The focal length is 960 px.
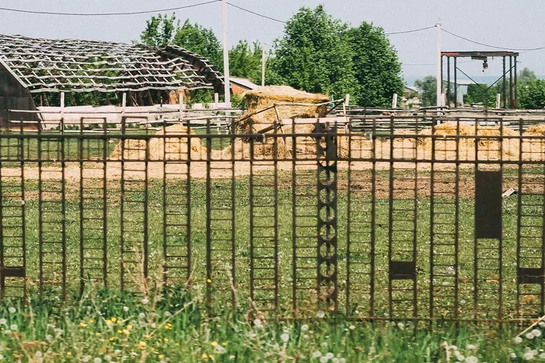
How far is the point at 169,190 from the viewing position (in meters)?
19.5

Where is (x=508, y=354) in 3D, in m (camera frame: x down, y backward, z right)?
(1.26, -7.23, 1.72)

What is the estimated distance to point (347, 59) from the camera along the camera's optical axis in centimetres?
6497

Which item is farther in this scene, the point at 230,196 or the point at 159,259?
the point at 230,196

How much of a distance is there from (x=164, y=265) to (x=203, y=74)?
176 feet

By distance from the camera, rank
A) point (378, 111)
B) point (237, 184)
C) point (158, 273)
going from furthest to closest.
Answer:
1. point (378, 111)
2. point (237, 184)
3. point (158, 273)

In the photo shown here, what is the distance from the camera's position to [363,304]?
33.1 ft

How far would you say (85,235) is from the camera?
1409 cm

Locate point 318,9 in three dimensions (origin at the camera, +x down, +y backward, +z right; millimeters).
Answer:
(-11723, -65231, 3145)

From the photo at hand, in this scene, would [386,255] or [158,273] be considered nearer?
[158,273]

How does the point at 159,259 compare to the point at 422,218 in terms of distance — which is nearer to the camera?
the point at 159,259

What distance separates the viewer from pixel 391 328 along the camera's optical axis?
7.88m

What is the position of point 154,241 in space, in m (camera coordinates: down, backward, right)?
(0.84, -13.47, -1.66)

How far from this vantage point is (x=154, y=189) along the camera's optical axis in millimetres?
19827

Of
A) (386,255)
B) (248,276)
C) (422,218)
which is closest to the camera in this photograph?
(248,276)

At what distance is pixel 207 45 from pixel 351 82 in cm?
1860

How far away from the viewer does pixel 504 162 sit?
819 centimetres

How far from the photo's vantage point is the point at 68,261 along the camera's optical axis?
38.5 ft

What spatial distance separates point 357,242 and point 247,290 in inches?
155

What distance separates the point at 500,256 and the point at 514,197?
11.4 m

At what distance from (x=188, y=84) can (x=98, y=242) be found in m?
44.0

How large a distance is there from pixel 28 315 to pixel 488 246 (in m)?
8.13

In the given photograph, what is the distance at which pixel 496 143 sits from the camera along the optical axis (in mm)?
30649
